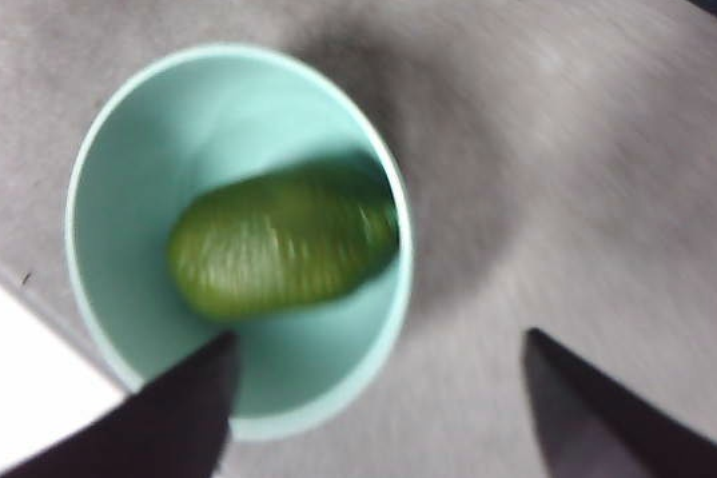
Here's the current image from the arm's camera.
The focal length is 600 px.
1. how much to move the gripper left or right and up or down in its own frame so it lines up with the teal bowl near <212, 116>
6 centimeters to the left / 2 centimeters up
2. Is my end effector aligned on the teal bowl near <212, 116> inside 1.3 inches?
no
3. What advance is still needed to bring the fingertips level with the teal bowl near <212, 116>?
around 11 centimeters
